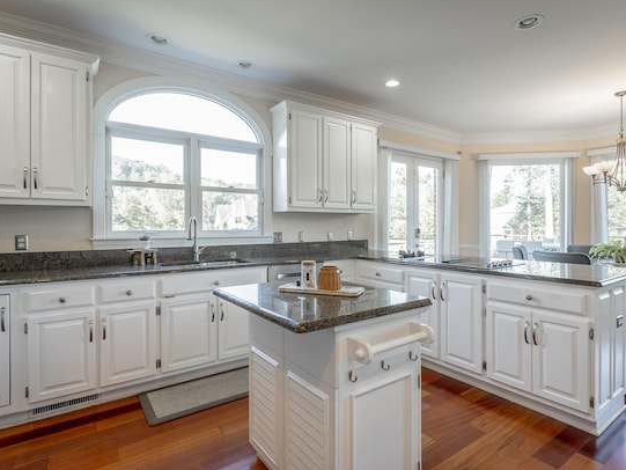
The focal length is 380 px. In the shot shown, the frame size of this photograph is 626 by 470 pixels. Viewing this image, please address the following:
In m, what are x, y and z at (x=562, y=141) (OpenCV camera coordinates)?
(3.71, -1.38, 5.43)

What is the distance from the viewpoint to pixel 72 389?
8.26ft

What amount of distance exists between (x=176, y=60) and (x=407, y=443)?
11.0 ft

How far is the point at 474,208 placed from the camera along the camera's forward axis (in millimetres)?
5743

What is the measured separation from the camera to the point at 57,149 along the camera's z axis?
8.79 ft

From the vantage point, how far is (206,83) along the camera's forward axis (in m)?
3.56

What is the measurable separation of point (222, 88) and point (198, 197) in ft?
3.50

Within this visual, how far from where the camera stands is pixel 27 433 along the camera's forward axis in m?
2.31

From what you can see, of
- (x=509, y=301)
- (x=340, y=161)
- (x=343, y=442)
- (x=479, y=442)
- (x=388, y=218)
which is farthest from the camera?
(x=388, y=218)

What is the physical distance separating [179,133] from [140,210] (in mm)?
766

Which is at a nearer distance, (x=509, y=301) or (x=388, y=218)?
(x=509, y=301)

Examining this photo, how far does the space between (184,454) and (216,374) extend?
106cm

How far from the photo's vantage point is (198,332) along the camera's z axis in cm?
298

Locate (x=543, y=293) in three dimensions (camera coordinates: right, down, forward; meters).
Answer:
(1.45, 0.37, 2.30)

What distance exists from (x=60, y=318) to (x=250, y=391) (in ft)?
4.62

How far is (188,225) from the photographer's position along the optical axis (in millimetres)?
3518

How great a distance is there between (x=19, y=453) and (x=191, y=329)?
1.16 metres

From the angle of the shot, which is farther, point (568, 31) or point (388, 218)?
point (388, 218)

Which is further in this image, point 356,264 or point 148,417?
point 356,264

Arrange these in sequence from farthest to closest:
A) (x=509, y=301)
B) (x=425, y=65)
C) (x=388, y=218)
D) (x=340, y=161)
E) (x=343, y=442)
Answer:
(x=388, y=218), (x=340, y=161), (x=425, y=65), (x=509, y=301), (x=343, y=442)

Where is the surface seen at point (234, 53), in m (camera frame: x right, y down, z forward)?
(-0.65, -1.51, 3.20)

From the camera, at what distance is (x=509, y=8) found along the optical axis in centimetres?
244

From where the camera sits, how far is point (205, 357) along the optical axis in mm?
3012
